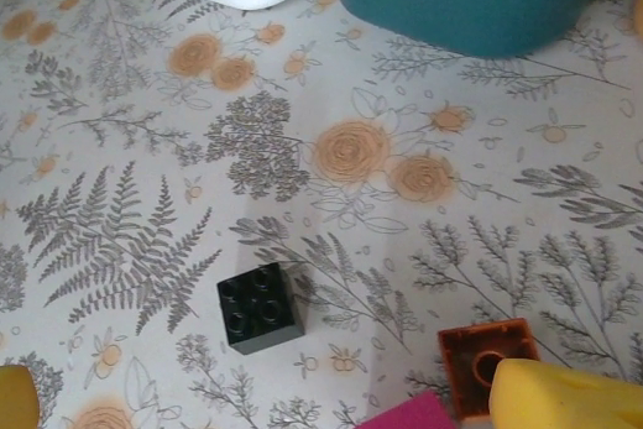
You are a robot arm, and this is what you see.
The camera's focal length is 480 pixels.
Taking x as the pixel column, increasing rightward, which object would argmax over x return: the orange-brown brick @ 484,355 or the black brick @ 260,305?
the orange-brown brick
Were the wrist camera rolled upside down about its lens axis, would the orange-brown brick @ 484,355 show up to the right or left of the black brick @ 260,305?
left
